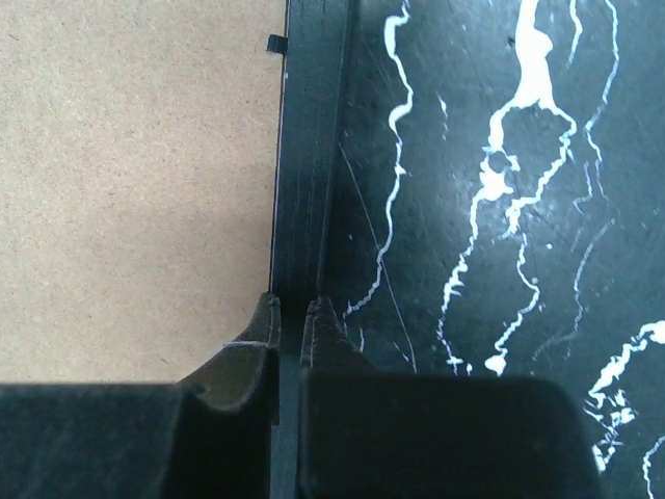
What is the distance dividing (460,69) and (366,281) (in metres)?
0.07

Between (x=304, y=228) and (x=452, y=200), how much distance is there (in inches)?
1.89

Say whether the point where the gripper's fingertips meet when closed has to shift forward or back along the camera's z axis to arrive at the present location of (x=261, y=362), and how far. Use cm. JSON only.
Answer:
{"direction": "back", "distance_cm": 6.0}

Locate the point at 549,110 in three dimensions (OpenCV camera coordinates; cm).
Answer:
(6.2, -4.0, 13.0)

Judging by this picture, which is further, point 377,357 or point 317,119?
point 377,357

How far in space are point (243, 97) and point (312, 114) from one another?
2.1cm

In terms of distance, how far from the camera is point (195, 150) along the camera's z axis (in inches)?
5.60

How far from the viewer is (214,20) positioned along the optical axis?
127 mm

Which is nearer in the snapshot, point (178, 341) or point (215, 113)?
point (215, 113)

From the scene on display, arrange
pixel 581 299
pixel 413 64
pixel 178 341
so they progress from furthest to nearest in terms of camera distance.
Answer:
pixel 178 341 → pixel 581 299 → pixel 413 64

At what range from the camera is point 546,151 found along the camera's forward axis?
134 millimetres

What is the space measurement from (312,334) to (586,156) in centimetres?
9.7

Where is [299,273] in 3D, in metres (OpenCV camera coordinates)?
(-0.011, 0.008, 0.153)

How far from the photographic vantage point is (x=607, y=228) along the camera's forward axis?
0.466ft

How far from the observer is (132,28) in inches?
5.06

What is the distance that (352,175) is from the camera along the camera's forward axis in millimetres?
144

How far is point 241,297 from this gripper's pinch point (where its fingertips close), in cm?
2.7

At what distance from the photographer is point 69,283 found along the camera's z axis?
0.17 m

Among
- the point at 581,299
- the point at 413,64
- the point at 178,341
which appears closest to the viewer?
the point at 413,64

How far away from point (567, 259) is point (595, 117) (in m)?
0.04

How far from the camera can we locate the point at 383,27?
0.412 ft

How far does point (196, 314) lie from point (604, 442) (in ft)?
0.55

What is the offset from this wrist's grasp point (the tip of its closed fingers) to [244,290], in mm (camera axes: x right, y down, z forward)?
(-20, -4, 14)

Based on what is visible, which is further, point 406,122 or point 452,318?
point 452,318

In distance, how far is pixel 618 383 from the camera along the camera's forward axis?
16.5 centimetres

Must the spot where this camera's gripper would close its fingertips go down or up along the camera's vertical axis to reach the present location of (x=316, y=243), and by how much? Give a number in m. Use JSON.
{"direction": "up", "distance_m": 0.021}

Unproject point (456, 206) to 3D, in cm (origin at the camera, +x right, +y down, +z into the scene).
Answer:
(4.0, -1.4, 14.5)
